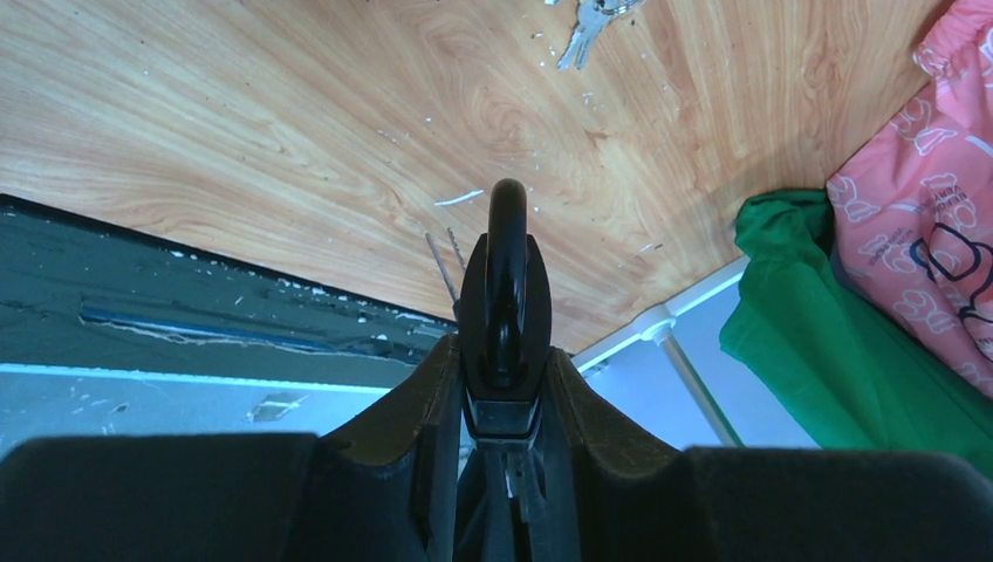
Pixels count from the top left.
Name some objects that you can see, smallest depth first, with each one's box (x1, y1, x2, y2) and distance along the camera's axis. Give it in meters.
green cloth: [720, 190, 993, 479], 0.437 m
pink patterned cloth: [827, 0, 993, 398], 0.560 m

